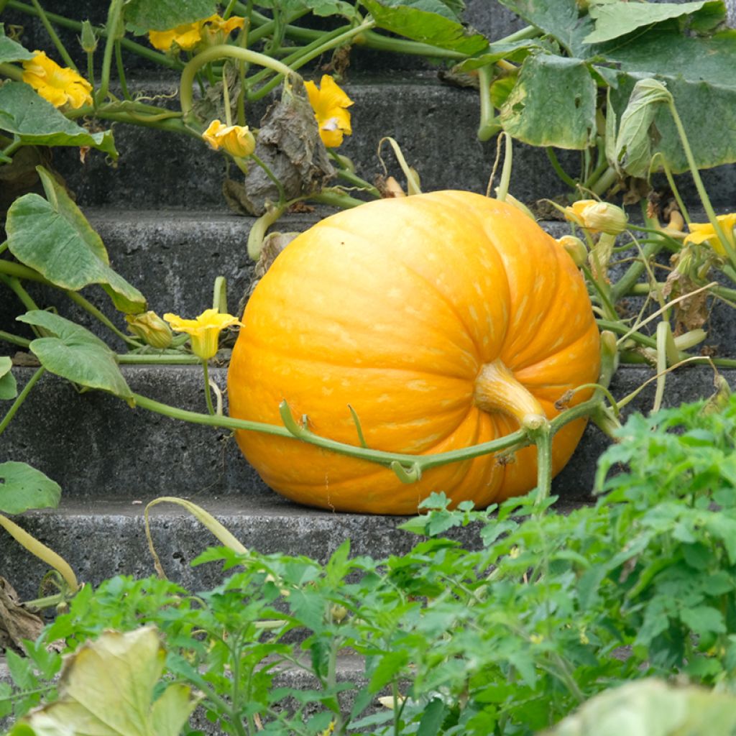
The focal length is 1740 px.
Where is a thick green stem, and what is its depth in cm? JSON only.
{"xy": [223, 54], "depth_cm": 226.1}
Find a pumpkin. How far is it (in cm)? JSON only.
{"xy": [414, 350], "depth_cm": 187.9}
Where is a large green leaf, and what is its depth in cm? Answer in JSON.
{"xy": [65, 244], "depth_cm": 201.8}
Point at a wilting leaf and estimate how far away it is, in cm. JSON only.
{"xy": [75, 355], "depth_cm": 190.7}
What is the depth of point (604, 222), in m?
2.014
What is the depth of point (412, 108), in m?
2.508
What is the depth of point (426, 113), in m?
2.508
